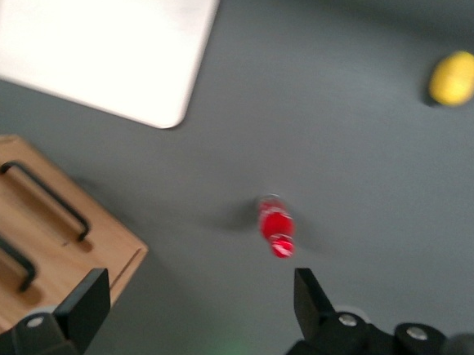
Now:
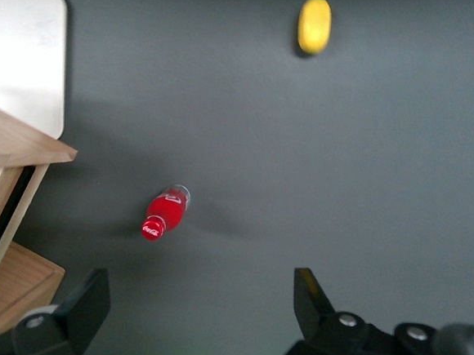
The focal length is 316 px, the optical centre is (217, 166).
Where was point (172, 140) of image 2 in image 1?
[281, 153]
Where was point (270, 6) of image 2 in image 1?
[411, 48]
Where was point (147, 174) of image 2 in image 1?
[248, 178]
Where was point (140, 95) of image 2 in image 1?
[263, 102]
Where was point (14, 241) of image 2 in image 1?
[104, 209]
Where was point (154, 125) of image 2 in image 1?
[269, 134]
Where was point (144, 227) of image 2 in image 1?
[274, 244]
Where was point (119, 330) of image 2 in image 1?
[181, 312]
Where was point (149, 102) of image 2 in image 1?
[269, 111]
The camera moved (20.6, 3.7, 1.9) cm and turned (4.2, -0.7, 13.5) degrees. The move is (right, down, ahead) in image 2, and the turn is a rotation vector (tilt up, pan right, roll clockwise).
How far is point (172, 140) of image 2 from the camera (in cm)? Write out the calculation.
Same point in image 1: (281, 153)
Lens distortion: small
With the camera's turn undone = (281, 153) rotated by (-4.2, 0.7, -13.5) degrees = (283, 161)
Shift in x = 283 - 172 = 111 px
Pixels from centre = 283 - 217 = 66 px
Depth = (focal length * move right - pixels from centre * move ahead) / shift = (316 * 20.6 - 66 * 1.9) / 111 = (6509.6 - 125.4) / 111 = 6384.2 / 111 = 57.5 cm
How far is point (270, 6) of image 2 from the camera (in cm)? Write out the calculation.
Same point in image 1: (411, 48)
Lens distortion: small
With the camera's turn undone = (411, 48) rotated by (-4.2, 0.7, -13.5) degrees = (381, 32)
Shift in x = 381 - 270 = 111 px
Pixels from centre = 381 - 217 = 164 px
Depth = (focal length * move right - pixels from centre * move ahead) / shift = (316 * 20.6 - 164 * 1.9) / 111 = (6509.6 - 311.6) / 111 = 6198 / 111 = 55.8 cm
